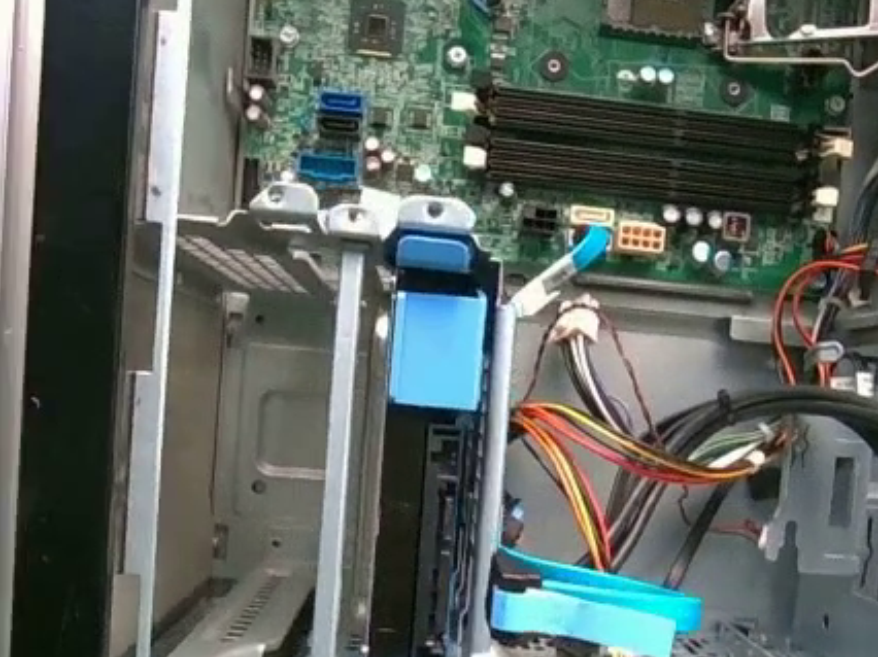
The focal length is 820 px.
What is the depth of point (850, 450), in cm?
30.2
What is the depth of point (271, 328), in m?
0.337
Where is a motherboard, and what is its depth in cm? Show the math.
Pixel: (538, 81)
Opposite edges: (243, 103), (843, 118)
Span in the image = √((843 − 243)² + (118 − 103)²) = 600 px
Actual span ≈ 24.3 cm
Distance = focal length × actual span / span in the image = 820 × 24.3 / 600 = 33.2 cm
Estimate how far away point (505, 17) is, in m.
0.321
